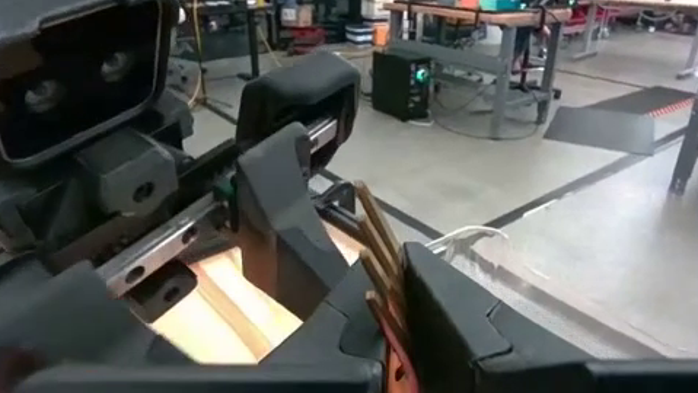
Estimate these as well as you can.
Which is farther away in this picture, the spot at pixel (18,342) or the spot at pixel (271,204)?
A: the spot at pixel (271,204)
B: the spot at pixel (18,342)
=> A
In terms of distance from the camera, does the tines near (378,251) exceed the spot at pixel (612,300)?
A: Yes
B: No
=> B
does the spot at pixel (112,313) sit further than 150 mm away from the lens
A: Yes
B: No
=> B
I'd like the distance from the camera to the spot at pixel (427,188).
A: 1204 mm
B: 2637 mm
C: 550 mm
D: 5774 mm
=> B
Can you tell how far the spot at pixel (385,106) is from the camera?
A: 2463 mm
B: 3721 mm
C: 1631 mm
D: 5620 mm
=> B
